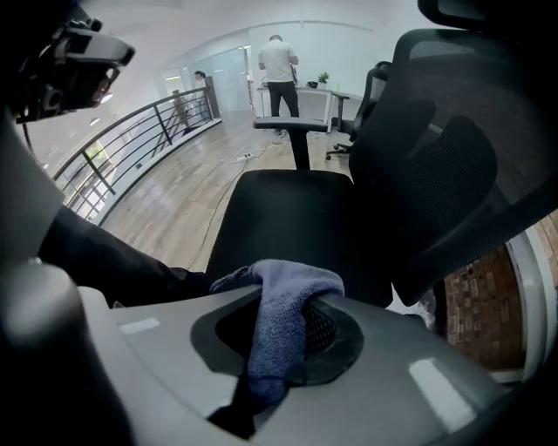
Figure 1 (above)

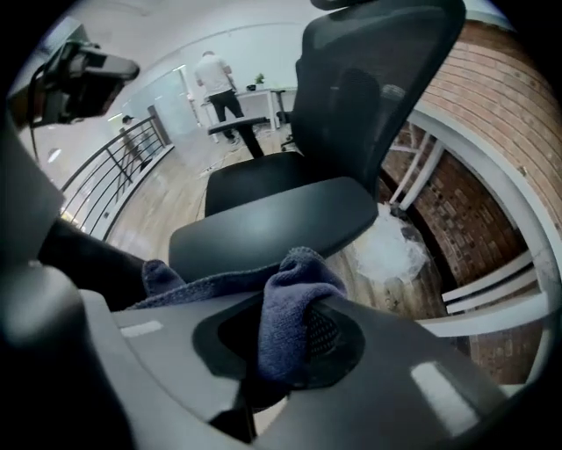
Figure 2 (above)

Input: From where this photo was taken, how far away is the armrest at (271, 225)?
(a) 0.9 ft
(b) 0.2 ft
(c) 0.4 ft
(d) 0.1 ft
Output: c
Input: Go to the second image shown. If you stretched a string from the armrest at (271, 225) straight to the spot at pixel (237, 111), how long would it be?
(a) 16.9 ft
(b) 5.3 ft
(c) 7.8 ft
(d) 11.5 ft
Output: c
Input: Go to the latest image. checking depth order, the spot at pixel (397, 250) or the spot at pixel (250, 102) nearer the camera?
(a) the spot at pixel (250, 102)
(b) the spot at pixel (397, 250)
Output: b
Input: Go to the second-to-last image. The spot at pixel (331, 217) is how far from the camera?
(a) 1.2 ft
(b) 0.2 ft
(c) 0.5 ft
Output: a
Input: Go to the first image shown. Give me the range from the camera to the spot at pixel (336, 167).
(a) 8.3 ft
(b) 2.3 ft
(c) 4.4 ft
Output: c
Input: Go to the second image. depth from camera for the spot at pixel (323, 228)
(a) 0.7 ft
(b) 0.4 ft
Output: b
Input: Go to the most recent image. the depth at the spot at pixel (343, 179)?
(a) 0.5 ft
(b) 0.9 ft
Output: a
